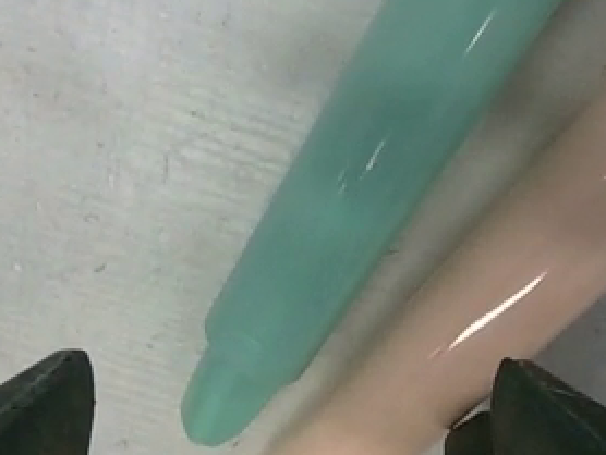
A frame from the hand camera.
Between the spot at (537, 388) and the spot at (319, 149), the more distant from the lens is the spot at (319, 149).
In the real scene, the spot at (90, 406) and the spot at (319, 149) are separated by 0.089 m, point to point.
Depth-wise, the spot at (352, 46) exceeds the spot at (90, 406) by 0.077 m.
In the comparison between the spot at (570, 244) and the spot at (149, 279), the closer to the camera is the spot at (570, 244).
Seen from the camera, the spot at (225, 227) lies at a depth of 0.247 m.
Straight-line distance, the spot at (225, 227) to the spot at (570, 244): 0.096 m.
